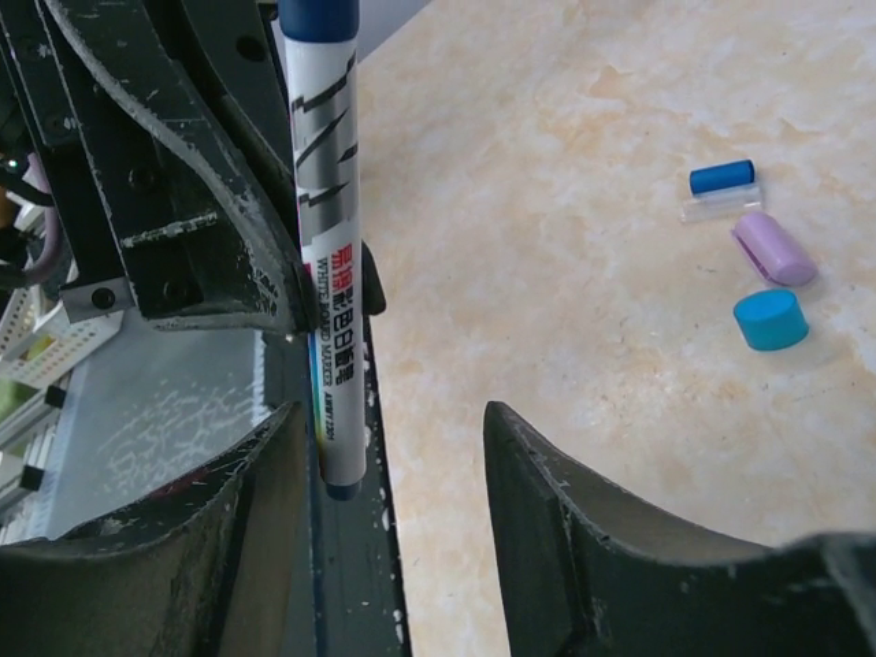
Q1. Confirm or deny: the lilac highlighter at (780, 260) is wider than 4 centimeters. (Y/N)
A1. N

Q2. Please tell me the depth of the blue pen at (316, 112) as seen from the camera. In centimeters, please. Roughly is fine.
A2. 9 centimeters

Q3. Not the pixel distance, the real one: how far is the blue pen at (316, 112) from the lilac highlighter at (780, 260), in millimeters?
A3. 270 millimeters

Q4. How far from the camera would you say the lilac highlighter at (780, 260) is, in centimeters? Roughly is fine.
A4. 28 centimeters

